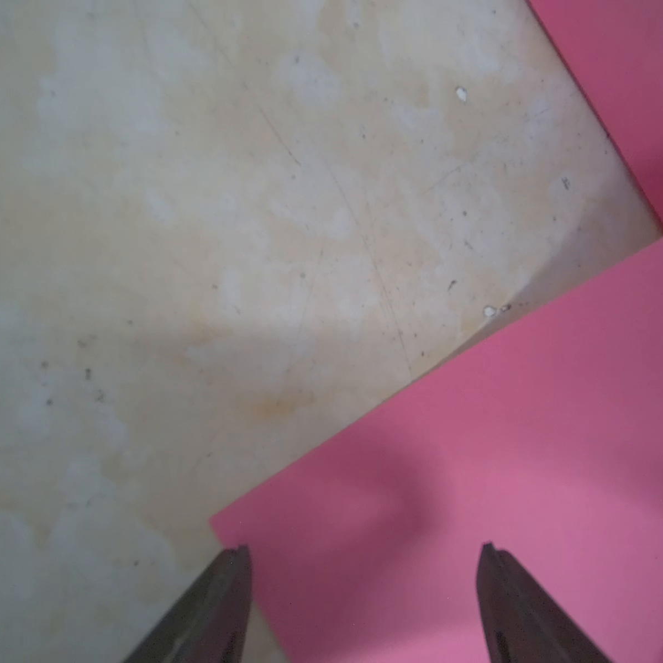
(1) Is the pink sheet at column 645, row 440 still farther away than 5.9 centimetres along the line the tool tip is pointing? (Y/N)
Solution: N
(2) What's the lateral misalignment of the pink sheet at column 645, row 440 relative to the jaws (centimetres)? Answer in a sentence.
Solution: The TCP must translate sideways to align with the pink sheet at column 645, row 440, by 9.8 centimetres right.
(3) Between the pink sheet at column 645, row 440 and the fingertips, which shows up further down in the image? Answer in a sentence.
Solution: In the image, the fingertips appear further down.
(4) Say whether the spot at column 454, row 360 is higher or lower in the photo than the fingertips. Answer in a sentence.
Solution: In the photo, the spot at column 454, row 360 appears higher than the fingertips.
